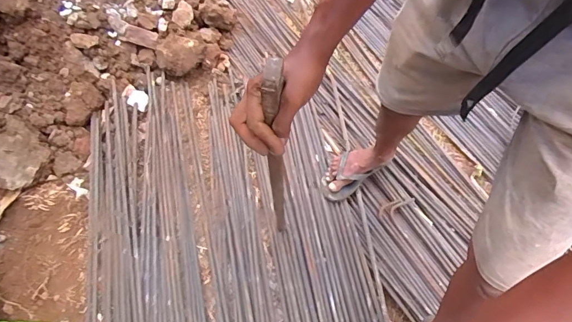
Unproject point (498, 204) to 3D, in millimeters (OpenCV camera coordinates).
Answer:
(287, 59, 502)

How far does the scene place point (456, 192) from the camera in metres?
1.353

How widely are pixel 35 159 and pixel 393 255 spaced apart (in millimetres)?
1193

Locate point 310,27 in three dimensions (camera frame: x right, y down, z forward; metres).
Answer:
(0.030, -0.157, 0.461)

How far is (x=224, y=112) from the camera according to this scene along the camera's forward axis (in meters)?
1.500

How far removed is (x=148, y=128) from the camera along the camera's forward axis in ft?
4.688

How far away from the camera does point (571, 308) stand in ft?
0.706

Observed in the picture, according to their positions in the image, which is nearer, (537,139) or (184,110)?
(537,139)

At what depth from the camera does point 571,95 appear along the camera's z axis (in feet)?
1.413

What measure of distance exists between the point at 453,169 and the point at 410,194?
0.792ft

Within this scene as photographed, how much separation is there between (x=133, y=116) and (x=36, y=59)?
382mm

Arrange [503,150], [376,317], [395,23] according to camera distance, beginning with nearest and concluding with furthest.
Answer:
[395,23] < [376,317] < [503,150]

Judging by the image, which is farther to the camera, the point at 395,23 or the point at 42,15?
the point at 42,15

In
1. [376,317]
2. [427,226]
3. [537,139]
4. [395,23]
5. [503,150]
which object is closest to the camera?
[537,139]

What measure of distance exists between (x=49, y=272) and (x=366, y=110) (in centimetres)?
120.0

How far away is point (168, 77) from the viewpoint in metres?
1.559

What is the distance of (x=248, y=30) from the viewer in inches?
66.97

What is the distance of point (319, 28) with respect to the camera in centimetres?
45.7

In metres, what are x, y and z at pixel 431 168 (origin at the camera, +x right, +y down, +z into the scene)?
(0.536, 0.028, 1.386)

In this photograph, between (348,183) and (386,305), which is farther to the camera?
(348,183)

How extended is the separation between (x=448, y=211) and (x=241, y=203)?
0.715 m

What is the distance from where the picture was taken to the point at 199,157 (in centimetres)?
140.1

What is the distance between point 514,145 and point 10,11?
1.568 m
